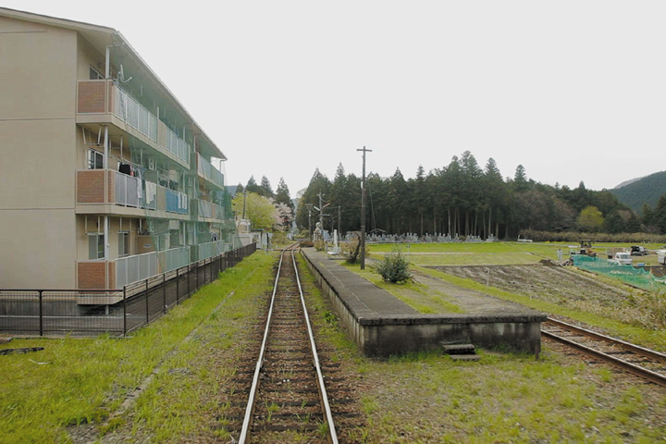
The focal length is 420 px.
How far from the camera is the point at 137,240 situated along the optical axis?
57.6ft

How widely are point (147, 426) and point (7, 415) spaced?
1866 millimetres

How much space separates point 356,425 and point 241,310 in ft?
27.3

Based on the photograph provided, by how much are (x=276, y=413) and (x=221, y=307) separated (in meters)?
8.24

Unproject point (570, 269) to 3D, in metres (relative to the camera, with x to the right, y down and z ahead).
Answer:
(21.21, 4.26, 37.94)

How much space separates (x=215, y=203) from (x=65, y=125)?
21.1 m

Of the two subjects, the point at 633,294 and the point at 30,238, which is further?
the point at 633,294

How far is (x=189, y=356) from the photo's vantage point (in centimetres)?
794

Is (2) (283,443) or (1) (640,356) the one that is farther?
(1) (640,356)

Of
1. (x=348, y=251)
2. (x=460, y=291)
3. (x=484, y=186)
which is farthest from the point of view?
(x=484, y=186)

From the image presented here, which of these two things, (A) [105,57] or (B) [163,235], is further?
(B) [163,235]

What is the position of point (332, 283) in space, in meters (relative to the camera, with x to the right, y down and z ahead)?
(-0.02, 2.05, 14.17)

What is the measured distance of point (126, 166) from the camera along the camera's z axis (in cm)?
1505

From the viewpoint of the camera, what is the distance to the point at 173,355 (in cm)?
805

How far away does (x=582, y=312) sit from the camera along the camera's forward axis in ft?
44.5

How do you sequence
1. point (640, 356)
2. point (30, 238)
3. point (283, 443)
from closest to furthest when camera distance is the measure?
1. point (283, 443)
2. point (640, 356)
3. point (30, 238)

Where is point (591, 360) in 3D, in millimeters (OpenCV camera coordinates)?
(4681, 2504, 7684)

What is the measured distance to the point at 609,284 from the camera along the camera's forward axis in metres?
29.2

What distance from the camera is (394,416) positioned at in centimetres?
526

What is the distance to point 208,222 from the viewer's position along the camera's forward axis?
27516 mm

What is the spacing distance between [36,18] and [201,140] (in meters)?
15.9

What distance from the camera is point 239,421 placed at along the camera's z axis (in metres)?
5.14

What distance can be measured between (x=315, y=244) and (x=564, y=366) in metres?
42.0
